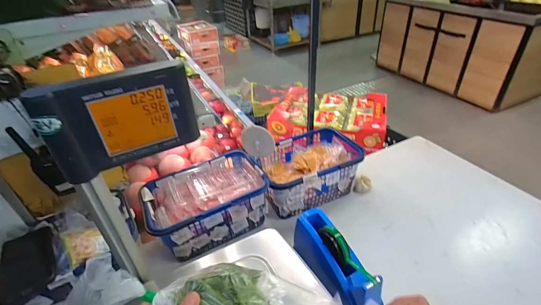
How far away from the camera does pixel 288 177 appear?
81.6 cm

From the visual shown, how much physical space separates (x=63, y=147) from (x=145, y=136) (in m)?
0.09

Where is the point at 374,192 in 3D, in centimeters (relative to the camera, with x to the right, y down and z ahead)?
(29.7, 11.3, 84.0)

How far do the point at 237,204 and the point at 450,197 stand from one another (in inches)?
21.73

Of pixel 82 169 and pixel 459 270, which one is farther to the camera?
pixel 459 270

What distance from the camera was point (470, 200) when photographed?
0.76 metres

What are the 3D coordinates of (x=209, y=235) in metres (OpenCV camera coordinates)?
(-0.136, 0.185, 0.655)

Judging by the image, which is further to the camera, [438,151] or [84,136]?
[438,151]

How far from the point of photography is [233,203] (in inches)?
24.94

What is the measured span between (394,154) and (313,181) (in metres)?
0.42

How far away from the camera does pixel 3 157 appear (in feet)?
1.79

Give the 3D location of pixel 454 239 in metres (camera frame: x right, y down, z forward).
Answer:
(0.424, 0.200, 0.682)

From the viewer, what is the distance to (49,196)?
630mm

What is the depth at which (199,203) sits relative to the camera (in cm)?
66.8

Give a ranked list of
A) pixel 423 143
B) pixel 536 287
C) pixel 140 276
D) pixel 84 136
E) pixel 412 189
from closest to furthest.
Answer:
1. pixel 84 136
2. pixel 140 276
3. pixel 536 287
4. pixel 412 189
5. pixel 423 143

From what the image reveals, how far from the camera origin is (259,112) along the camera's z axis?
7.980 ft

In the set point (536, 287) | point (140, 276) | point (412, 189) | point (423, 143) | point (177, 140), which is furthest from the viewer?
point (423, 143)

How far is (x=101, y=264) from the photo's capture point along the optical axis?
0.32m

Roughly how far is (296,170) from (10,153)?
0.63 m

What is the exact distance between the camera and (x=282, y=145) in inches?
33.88

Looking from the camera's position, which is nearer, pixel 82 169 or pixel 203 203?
pixel 82 169

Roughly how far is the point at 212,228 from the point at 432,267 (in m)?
0.50

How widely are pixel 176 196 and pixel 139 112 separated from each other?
37.2cm
